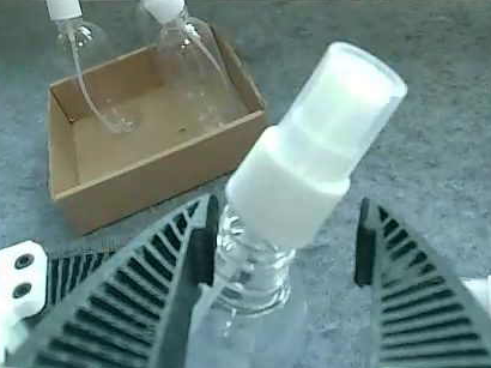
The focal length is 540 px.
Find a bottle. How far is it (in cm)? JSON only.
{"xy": [83, 41], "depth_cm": 40.2}
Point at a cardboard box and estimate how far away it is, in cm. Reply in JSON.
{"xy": [107, 175], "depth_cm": 35.2}
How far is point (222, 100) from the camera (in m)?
0.412
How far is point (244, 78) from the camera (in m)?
0.392
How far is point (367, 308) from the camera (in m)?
0.286
